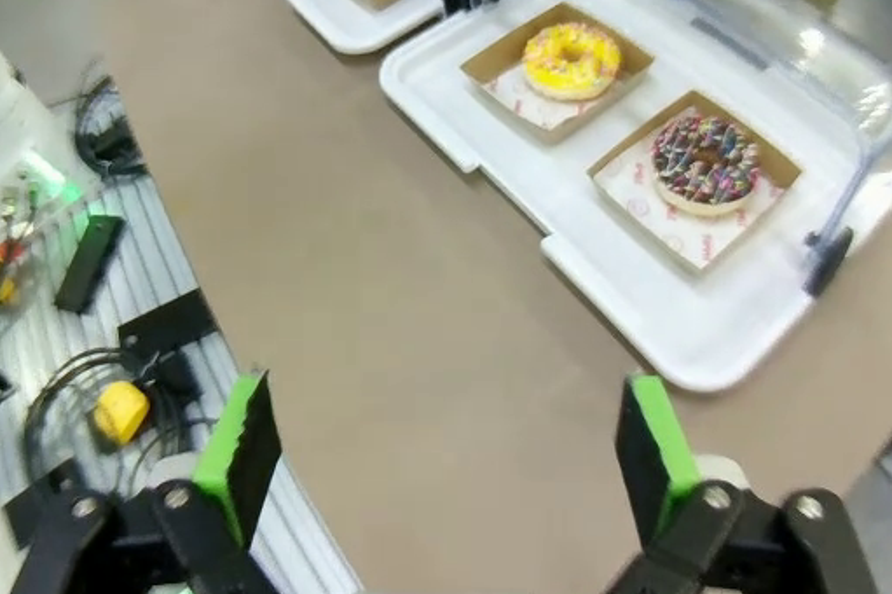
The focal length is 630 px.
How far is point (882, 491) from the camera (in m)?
0.97
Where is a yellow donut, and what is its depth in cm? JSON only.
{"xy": [573, 60], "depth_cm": 59.0}
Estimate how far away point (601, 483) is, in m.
0.40
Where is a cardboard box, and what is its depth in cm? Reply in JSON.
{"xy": [692, 240], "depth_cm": 47.9}
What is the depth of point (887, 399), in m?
0.38
